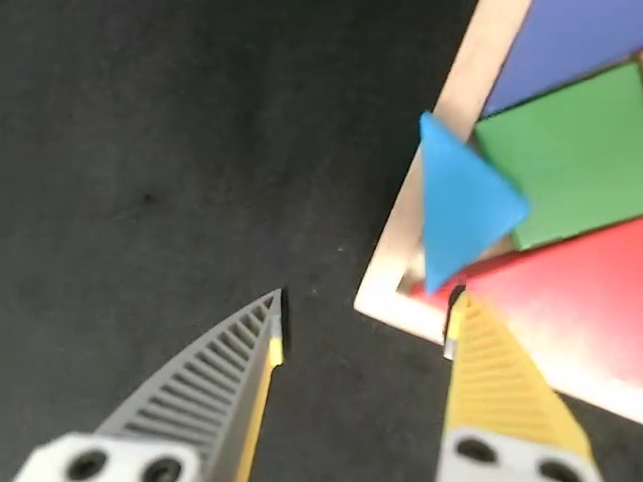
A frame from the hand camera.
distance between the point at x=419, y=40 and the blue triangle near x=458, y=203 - 43 millimeters
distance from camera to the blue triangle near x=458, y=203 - 123 millimeters
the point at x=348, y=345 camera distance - 153 millimeters
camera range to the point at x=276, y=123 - 135 millimeters
